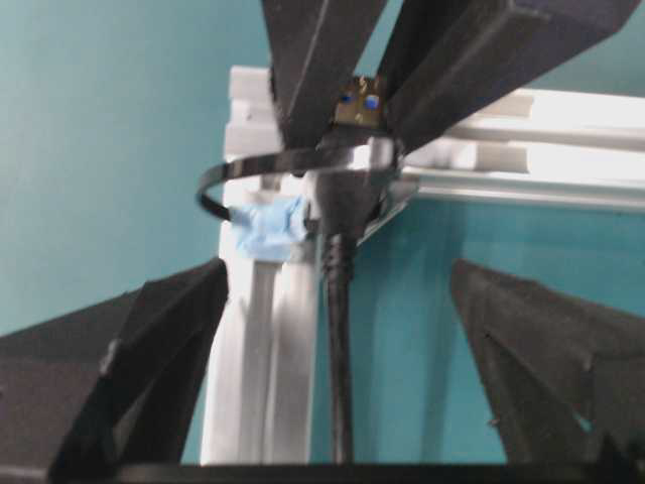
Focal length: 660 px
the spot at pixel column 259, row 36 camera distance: 9 inches
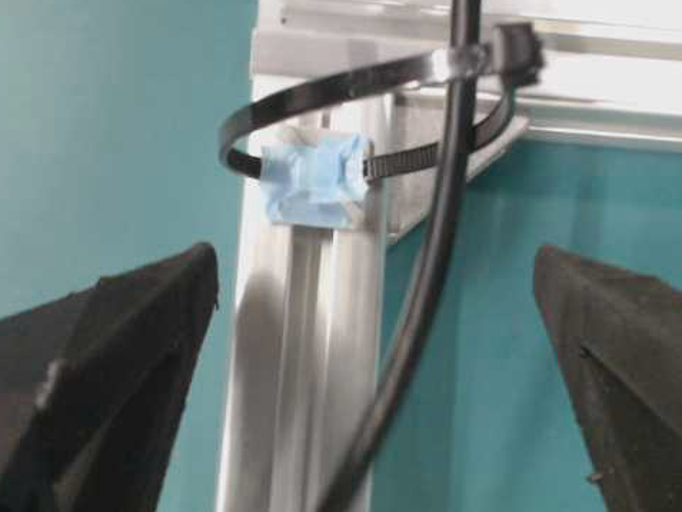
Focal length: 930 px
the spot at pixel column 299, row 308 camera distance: 7 inches
